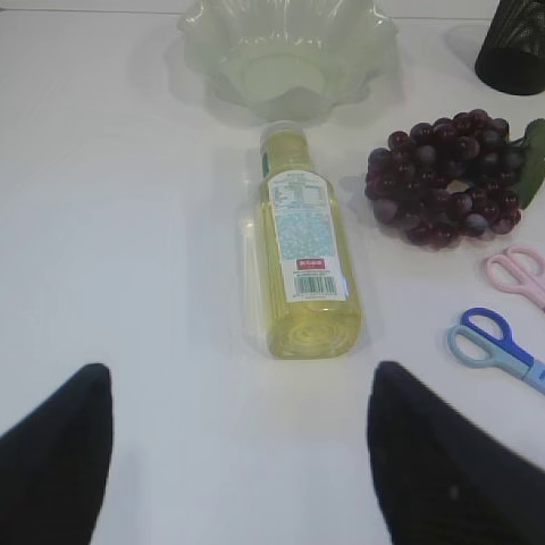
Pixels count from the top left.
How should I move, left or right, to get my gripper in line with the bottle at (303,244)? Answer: right
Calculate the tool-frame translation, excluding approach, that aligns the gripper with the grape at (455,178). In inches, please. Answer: 7.2 to the right / 1.4 down
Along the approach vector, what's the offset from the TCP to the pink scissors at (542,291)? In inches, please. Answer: 11.2
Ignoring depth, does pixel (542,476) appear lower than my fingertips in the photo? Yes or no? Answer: Yes
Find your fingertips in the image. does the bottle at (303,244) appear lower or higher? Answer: Higher
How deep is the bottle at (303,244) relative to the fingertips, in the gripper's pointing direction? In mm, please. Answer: 248
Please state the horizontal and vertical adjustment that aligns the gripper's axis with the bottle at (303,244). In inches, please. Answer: 1.8 to the right / 2.1 down
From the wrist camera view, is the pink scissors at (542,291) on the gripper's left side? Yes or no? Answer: No
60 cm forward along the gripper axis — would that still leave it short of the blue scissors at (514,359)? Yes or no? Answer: No
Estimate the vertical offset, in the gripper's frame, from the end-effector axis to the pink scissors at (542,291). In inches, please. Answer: 4.1 down
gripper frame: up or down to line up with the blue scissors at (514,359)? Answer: down
